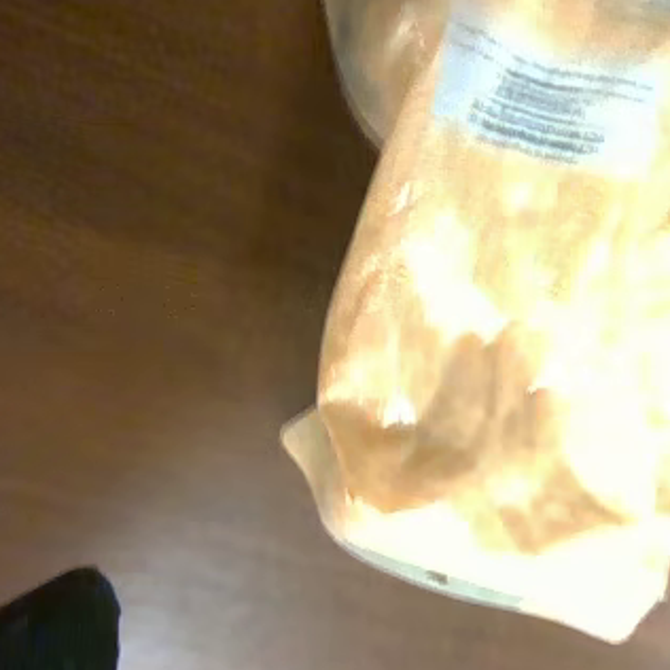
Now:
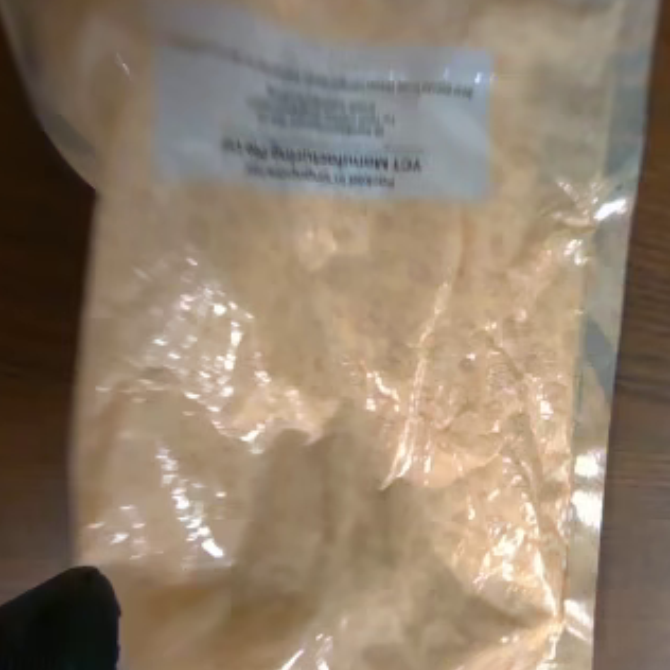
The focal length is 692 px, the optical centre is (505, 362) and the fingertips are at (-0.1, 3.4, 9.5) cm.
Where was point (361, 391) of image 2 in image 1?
[528, 311]
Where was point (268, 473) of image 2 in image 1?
[454, 359]
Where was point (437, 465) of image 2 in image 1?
[576, 378]
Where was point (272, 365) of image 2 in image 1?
[472, 279]
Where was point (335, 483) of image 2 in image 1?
[499, 377]
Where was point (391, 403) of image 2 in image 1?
[549, 324]
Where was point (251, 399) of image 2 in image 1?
[455, 300]
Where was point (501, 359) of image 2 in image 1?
[636, 304]
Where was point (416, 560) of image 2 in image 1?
[548, 451]
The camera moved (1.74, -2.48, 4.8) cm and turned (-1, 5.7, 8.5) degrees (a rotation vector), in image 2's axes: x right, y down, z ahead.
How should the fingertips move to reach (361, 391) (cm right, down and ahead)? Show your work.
In image 1: (528, 311)
Lens distortion: small
Corrected for the turn = (528, 311) rotated by (1, -5.7, -8.5) degrees = (451, 301)
Parallax in x = 451 − 361 = 90 px
Pixels from centre = 451 − 505 = -54 px
Depth = (focal length × move right − pixels from centre × move ahead) ÷ parallax = (692 × 1.74 − (-54) × 4.8) ÷ 90 = (1204.08 − (-259.2)) ÷ 90 = 1463.28 ÷ 90 = 16.3 cm
Right of the camera = (x − centre x) × depth ÷ focal length = (361 − 505) × 16.3 ÷ 692 = -3.4 cm
Down from the camera = (y − centre y) × depth ÷ focal length = (391 − 362) × 16.3 ÷ 692 = 0.7 cm
Offset = (right, down, depth) − fingertips = (-3.4, 0.7, 16.3) − (-0.1, 3.4, 9.5) = (-3.3, -2.7, 6.8) cm
Would the fingertips close on that exact spot? no
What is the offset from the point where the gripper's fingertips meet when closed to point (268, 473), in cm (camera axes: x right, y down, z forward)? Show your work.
In image 1: (454, 359)
Lens distortion: small
Corrected for the turn = (454, 359) rotated by (1, -5.7, -8.5) degrees = (383, 360)
Parallax in x = 383 − 268 = 115 px
Pixels from centre = 383 − 505 = -122 px
Depth = (focal length × move right − pixels from centre × move ahead) ÷ parallax = (692 × 1.74 − (-122) × 4.8) ÷ 115 = (1204.08 − (-585.6)) ÷ 115 = 1789.68 ÷ 115 = 15.6 cm
Right of the camera = (x − centre x) × depth ÷ focal length = (268 − 505) × 15.6 ÷ 692 = -5.3 cm
Down from the camera = (y − centre y) × depth ÷ focal length = (473 − 362) × 15.6 ÷ 692 = 2.5 cm
Offset = (right, down, depth) − fingertips = (-5.3, 2.5, 15.6) − (-0.1, 3.4, 9.5) = (-5.2, -0.9, 6.1) cm
Would the fingertips close on that exact spot? no
